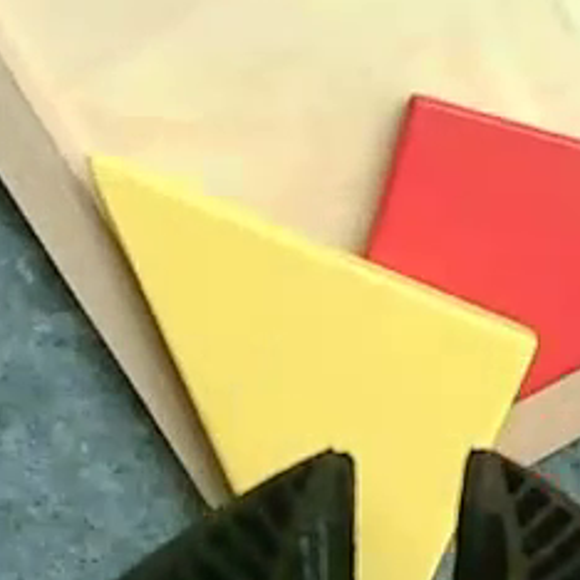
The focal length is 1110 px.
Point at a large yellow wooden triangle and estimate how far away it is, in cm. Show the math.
Location: (306, 348)
Opposite edges: (217, 455), (510, 322)
Apparent span = sqrt((510 - 217)^2 + (455 - 322)^2) = 322 px
Real span: about 4.8 cm
Distance from the camera = focal length * real span / apparent span = 1110 * 4.8 / 322 = 16.5 cm
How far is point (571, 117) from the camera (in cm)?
16.9
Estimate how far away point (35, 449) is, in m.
0.175
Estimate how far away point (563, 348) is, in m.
0.166
